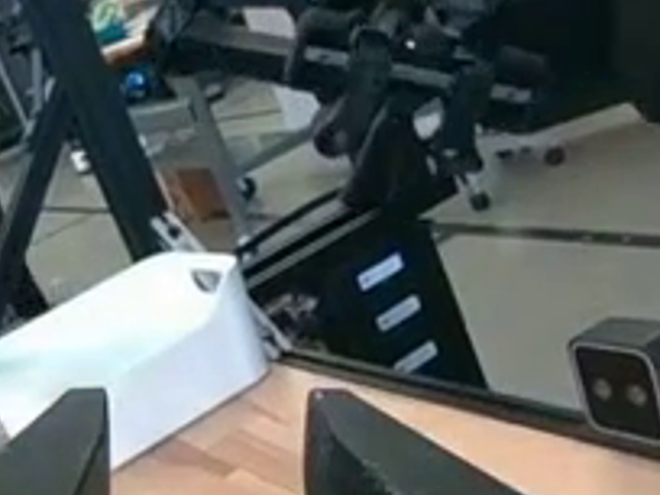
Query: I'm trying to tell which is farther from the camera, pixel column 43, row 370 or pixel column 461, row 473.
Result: Pixel column 43, row 370
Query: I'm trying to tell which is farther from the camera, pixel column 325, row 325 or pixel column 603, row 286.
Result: Pixel column 603, row 286
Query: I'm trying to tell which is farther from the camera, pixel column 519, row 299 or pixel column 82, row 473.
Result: Pixel column 519, row 299
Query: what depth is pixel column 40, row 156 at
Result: 76.6 centimetres
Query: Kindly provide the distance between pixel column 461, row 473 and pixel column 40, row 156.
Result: 72.1 centimetres
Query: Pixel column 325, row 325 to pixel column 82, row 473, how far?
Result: 82.3 centimetres
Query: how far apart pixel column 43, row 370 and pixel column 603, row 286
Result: 222.0 centimetres
